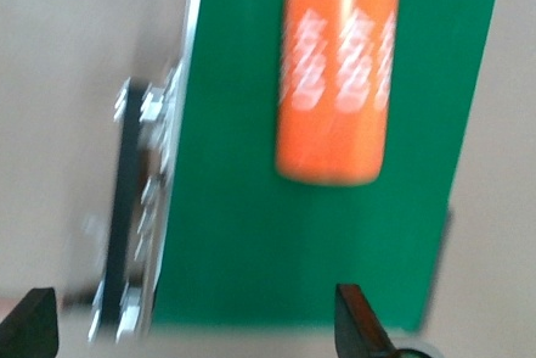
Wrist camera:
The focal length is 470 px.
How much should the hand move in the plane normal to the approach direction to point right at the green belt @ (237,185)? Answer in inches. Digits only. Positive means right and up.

[0.6, 1.0]

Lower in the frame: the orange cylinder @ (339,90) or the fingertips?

the fingertips

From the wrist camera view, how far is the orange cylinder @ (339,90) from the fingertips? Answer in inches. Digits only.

4.0

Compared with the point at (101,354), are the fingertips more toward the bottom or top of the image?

top

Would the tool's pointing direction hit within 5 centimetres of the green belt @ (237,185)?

yep

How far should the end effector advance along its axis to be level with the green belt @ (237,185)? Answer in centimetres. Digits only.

6.3

